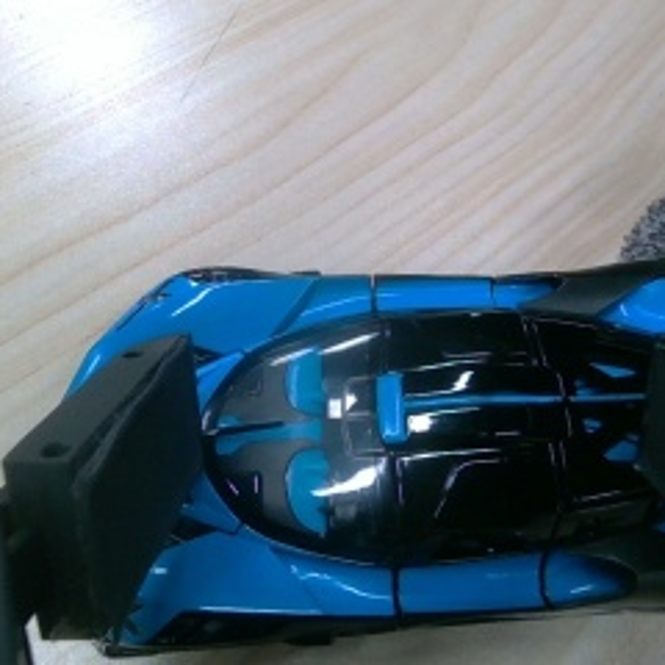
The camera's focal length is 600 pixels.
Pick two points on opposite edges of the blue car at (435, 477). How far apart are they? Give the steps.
Real size ~ 6.1 cm
Edges: (423, 278), (444, 621)
Size in the image = sqrt((444 - 423)**2 + (621 - 278)**2) = 344 px
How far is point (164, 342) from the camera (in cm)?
9.0
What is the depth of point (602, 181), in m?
0.169
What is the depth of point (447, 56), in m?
0.186
